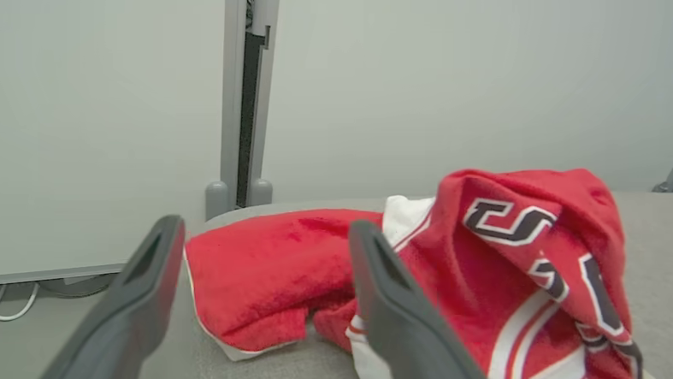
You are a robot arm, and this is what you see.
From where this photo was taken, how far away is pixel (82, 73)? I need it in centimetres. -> Its depth is about 53 centimeters.
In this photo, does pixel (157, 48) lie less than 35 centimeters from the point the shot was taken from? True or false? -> False
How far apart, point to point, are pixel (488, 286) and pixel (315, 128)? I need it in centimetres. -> Best guess: 52 centimeters.
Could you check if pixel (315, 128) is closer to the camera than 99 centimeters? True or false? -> True
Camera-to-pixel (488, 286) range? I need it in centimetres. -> I'd say 23 centimeters.
